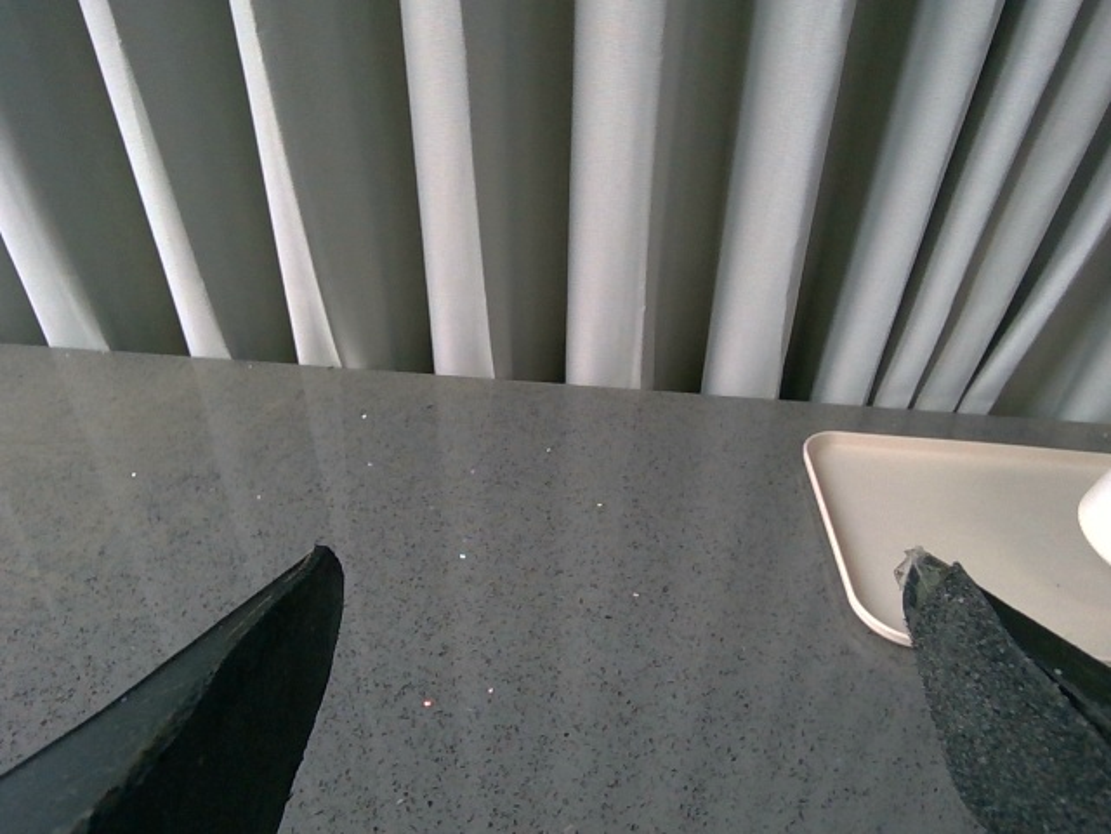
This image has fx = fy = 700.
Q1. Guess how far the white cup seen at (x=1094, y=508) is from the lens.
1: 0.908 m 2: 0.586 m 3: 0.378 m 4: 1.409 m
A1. 3: 0.378 m

